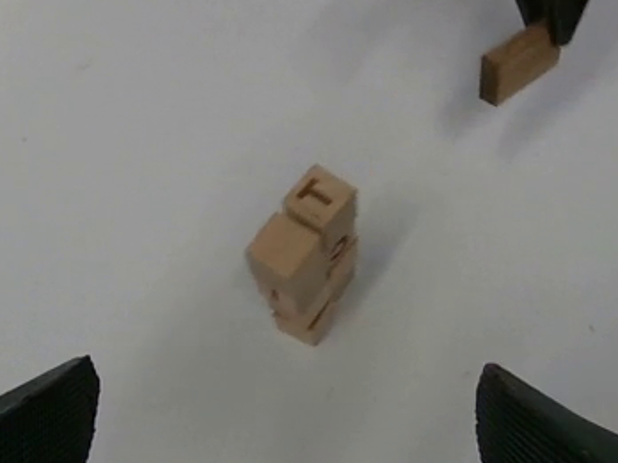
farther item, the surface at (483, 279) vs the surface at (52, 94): The surface at (52, 94).
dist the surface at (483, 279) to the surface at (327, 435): 15.1 cm.
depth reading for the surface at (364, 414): 43.8 cm.
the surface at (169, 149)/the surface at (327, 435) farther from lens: The surface at (169, 149).
